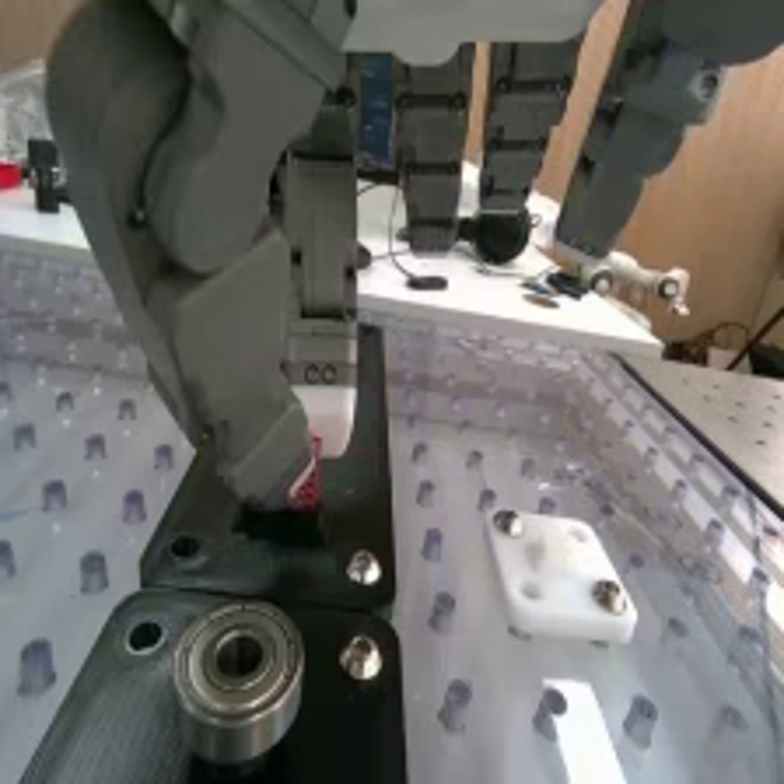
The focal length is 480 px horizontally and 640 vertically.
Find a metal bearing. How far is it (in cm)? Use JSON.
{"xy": [239, 666], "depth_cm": 9.5}
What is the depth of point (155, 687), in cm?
9.9
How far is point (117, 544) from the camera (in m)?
0.143
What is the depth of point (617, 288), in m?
2.612
